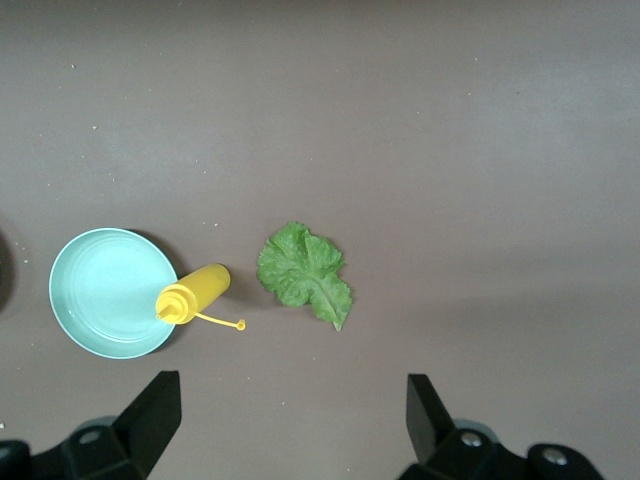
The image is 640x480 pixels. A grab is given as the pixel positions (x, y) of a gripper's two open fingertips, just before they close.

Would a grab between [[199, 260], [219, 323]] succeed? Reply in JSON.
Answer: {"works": false, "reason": "slips"}

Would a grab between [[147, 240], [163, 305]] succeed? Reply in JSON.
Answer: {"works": false, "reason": "finger_hits_object"}

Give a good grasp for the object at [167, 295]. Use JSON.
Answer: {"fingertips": [[168, 275], [206, 326]]}

